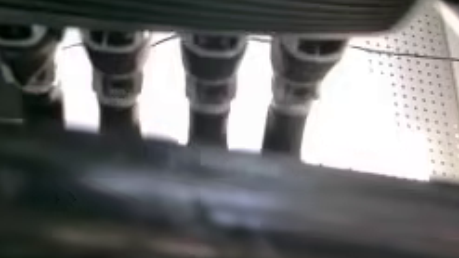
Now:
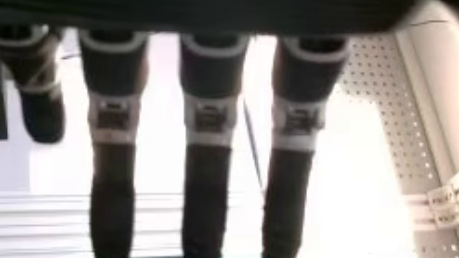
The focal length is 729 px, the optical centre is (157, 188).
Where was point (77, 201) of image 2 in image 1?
hidden
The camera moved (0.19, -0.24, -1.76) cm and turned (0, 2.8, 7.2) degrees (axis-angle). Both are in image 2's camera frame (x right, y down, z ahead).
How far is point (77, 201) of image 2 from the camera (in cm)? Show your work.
Match in image 1: hidden, so can't triangulate
Depth ≈ 102.6 cm
